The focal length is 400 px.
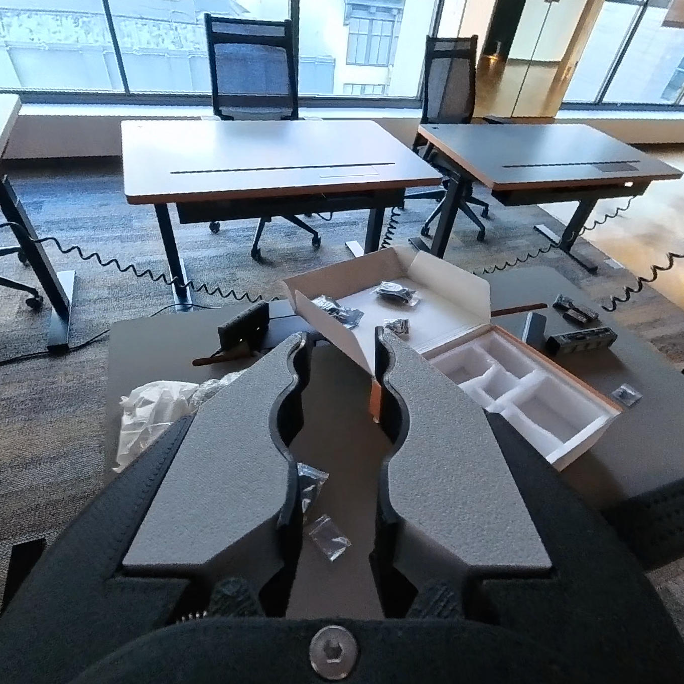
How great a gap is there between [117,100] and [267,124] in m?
1.765

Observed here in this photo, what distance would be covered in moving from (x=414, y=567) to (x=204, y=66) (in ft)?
12.597

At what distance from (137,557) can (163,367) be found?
0.805 m

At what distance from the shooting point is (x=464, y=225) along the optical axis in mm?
2947

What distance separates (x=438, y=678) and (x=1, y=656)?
5.7 cm

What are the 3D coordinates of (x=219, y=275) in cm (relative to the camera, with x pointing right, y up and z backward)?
(-66.3, 35.1, -222.9)

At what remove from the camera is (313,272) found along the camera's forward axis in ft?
3.150

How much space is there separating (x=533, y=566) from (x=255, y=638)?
1.68 inches

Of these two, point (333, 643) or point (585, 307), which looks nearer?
point (333, 643)

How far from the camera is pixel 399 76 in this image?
367.0 centimetres

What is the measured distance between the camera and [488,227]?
296.1cm

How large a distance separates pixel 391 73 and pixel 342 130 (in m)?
2.030

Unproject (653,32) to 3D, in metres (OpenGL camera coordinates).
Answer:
(3.054, 3.010, -4.170)

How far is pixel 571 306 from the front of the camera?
42.58 inches

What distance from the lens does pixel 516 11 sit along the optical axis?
9.788 feet

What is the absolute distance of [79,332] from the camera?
1816mm

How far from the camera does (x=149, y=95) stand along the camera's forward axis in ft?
10.177

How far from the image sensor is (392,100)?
3728mm

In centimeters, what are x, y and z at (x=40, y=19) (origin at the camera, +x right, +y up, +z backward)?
(-188.2, 200.1, -270.9)
